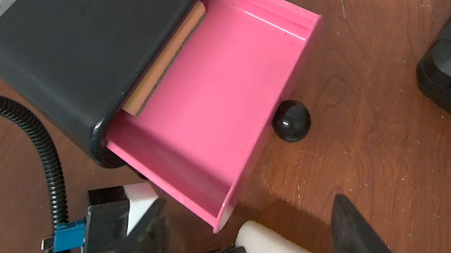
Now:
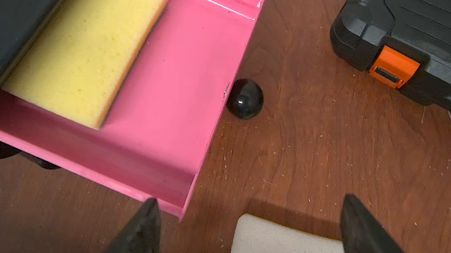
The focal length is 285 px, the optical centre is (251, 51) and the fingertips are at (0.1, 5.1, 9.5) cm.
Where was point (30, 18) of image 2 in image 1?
[148, 51]
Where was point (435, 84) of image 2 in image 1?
out of view
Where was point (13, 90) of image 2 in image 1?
[127, 108]
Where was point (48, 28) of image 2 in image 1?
[158, 58]
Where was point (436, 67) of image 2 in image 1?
out of view
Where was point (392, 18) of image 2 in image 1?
out of view
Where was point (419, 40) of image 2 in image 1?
out of view
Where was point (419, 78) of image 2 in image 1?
out of view
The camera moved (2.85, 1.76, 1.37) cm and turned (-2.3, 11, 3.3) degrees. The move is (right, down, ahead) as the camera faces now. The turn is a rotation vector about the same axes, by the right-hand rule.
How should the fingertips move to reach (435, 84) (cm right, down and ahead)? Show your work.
Same point in image 1: out of view, so can't triangulate
Estimated depth: about 27.0 cm
Right of the camera = (x - centre x) * depth / focal length = (435 - 251) * 27.0 / 285 = 17.4 cm
Down from the camera = (y - centre y) * depth / focal length = (84 - 51) * 27.0 / 285 = 3.1 cm
From the fingertips = (right, down, depth) - fingertips = (17.4, 3.1, 27.0) - (0.1, 5.1, 9.5) = (17.3, -2.0, 17.5) cm
Between the fingers? no
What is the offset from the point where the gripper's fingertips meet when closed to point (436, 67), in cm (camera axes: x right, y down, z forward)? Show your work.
Same point in image 1: out of view, so can't triangulate
Estimated depth: about 26.5 cm
Right of the camera = (x - centre x) * depth / focal length = (436 - 251) * 26.5 / 285 = 17.2 cm
Down from the camera = (y - centre y) * depth / focal length = (67 - 51) * 26.5 / 285 = 1.5 cm
From the fingertips = (right, down, depth) - fingertips = (17.2, 1.5, 26.5) - (0.1, 5.1, 9.5) = (17.1, -3.6, 17.0) cm
Between the fingers? no
